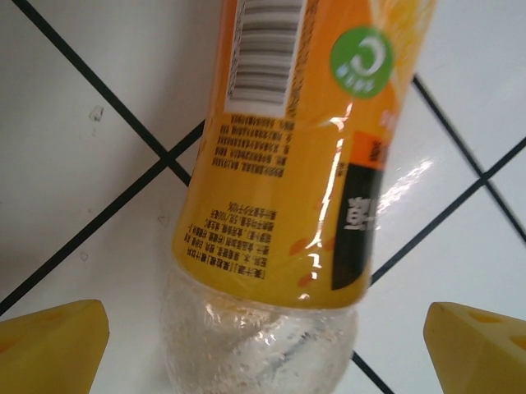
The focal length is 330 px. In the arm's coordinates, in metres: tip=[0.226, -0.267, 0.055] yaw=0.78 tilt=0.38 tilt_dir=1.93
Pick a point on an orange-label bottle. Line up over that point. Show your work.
Orange-label bottle: pixel (280, 164)
Where the gripper would land: (266, 317)
Gap right in the image ≈ 0.001 m
Gap up in the image ≈ 0.044 m
Image right, in the arm's axes = (cos(yaw), sin(yaw)) = (cos(0.78), sin(0.78)) = (0.711, 0.703)
Image up, in the arm's axes = (-sin(yaw), cos(yaw)) = (-0.703, 0.711)
Move = gap right × image right + gap up × image up = 0.001 × (0.711, 0.703) + 0.044 × (-0.703, 0.711) = (-0.030, 0.032) m
Goal = tip + move = (0.226, -0.267) + (-0.030, 0.032) = (0.196, -0.235) m
Length of the move = √((-0.030)² + 0.032²) = 0.044 m
Lined up to begin with (within 0.02 m)? 0.044 ≥ 0.02, so no
